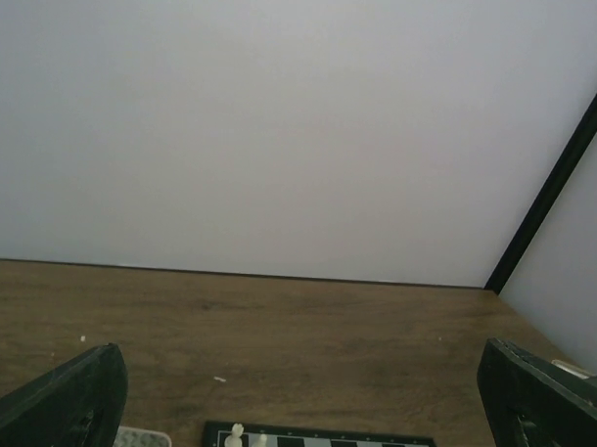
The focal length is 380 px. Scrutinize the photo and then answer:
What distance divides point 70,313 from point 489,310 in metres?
0.828

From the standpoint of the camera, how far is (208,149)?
622mm

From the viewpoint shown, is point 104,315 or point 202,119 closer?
point 104,315

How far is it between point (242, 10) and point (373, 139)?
309 millimetres

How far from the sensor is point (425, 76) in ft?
2.233

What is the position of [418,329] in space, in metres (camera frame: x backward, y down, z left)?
(-0.720, 0.200, -0.226)

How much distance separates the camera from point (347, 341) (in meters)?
0.629

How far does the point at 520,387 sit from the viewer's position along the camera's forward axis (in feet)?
0.253

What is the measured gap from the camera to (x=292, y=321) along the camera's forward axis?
2.089 ft

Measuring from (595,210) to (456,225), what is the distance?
285 millimetres

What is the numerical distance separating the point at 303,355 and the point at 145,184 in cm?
36.7

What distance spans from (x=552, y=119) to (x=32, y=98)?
956 millimetres

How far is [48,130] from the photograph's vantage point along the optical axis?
0.540 m

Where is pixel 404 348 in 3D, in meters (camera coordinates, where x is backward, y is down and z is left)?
(-0.652, 0.214, -0.182)

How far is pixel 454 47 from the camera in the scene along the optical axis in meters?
0.672

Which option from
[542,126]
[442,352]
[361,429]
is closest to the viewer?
[361,429]

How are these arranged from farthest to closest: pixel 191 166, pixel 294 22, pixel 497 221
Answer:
1. pixel 497 221
2. pixel 191 166
3. pixel 294 22

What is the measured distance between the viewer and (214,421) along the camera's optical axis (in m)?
0.417

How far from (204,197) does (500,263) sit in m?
0.771

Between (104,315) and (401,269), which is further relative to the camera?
(401,269)

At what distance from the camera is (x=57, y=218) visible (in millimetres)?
598

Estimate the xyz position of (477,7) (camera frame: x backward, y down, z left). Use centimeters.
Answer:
(-65.1, -37.0, -30.6)
